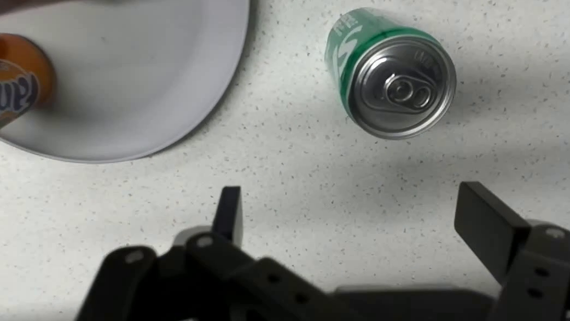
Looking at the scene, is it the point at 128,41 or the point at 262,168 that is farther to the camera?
the point at 262,168

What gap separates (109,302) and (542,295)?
9.5 cm

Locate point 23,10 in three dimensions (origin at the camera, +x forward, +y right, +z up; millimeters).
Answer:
(281, -187, 107)

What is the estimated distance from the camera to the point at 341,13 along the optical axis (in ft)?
0.924

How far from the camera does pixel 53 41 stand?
11.44 inches

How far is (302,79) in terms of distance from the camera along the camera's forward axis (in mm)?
303

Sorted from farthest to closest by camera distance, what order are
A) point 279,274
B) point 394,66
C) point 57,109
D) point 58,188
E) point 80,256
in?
1. point 80,256
2. point 58,188
3. point 57,109
4. point 394,66
5. point 279,274

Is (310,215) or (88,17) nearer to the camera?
(88,17)

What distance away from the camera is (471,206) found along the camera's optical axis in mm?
151

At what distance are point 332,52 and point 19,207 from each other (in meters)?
0.315

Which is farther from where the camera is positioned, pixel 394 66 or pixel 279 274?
pixel 394 66

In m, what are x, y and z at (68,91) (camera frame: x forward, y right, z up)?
(0.306, -0.168, 0.053)

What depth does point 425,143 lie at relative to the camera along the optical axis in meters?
0.325

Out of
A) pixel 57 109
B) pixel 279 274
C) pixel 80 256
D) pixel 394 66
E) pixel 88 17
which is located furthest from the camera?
pixel 80 256

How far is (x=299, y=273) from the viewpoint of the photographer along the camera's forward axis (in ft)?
1.277

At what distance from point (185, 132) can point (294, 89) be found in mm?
90

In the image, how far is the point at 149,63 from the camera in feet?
0.973

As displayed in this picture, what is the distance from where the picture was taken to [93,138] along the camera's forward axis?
320 millimetres

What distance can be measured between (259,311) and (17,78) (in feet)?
0.850

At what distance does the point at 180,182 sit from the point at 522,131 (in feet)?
0.921

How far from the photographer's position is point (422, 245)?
370 millimetres

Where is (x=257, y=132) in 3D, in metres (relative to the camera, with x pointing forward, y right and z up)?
(0.324, -0.022, 0.022)

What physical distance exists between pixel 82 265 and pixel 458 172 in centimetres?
36.1
